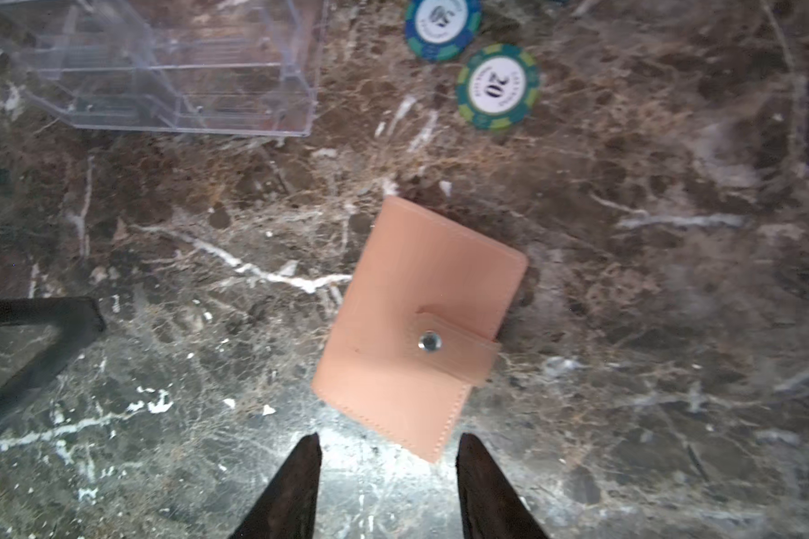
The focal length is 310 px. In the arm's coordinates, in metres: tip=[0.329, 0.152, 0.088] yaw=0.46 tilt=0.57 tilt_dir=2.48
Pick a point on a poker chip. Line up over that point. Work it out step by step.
Poker chip: at (442, 20)
Where the gripper would land: (415, 391)
Offset right in the image ≈ 0.015 m
Offset up in the image ≈ 0.180 m
Image right, in the arm's axes = (cos(yaw), sin(yaw)) = (cos(0.46), sin(0.46)) = (0.896, 0.444)
Image up, in the arm's axes = (-sin(yaw), cos(yaw)) = (-0.444, 0.896)
Move = offset right × image right + offset up × image up = 0.015 × (0.896, 0.444) + 0.180 × (-0.444, 0.896) = (-0.066, 0.168) m
Target = tip + move = (0.329, 0.152) + (-0.066, 0.168) = (0.263, 0.320) m
Distance to move = √((-0.066)² + 0.168²) = 0.180 m
Lined up to begin with (within 0.02 m)? 0.180 ≥ 0.02, so no
